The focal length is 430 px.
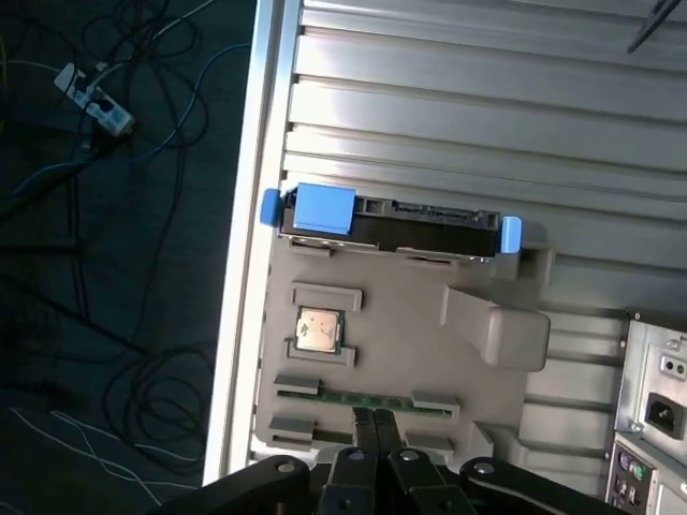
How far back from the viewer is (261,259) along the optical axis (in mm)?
355

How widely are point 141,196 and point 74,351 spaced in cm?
48.7

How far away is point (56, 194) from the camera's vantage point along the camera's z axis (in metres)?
1.184

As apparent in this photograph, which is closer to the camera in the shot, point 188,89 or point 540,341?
point 540,341

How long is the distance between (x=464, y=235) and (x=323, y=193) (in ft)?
0.220

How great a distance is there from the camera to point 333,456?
4.53 inches

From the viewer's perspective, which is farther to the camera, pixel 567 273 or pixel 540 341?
pixel 567 273

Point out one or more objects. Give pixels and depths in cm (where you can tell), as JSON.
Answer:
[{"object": "disk", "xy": [391, 227], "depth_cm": 19.6}, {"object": "processor chip", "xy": [320, 329], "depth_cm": 34.0}, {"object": "grey holder plate", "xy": [420, 342], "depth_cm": 34.7}, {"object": "memory stick", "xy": [365, 399]}]

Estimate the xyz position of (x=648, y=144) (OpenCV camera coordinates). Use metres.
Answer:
(0.250, -0.097, 0.344)

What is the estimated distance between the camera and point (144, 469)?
1238 millimetres

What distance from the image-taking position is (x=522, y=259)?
0.333 meters

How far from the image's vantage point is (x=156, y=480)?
48.85 inches

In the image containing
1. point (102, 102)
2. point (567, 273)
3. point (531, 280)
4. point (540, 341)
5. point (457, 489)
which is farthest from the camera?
point (102, 102)

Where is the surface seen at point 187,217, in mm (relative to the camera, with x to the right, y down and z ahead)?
(-440, -129, 1191)

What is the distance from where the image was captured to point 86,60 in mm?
1166

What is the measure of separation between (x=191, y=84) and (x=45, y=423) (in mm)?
1069

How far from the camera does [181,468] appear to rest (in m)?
1.236

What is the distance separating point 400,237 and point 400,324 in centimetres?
16.4
